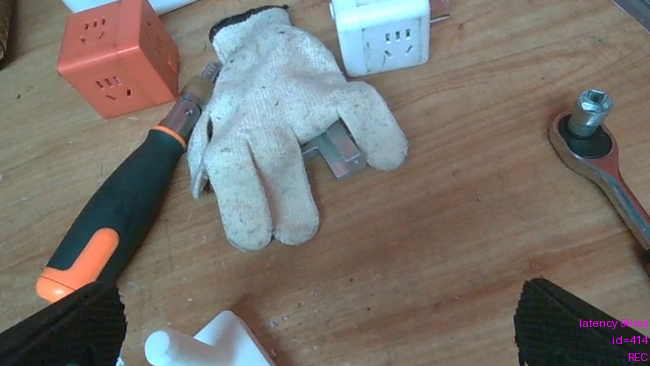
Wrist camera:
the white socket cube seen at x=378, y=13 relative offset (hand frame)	right: 34 millimeters, up: 28 millimeters, forward: 201 millimeters
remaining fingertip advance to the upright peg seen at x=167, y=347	39 millimeters
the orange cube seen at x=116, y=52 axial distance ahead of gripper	210 millimeters
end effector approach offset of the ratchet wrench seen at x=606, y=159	136 millimeters
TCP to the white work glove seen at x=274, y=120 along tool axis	161 millimeters
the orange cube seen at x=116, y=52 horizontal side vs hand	left
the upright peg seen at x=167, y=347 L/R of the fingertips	left
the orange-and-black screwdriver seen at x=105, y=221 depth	243 millimeters
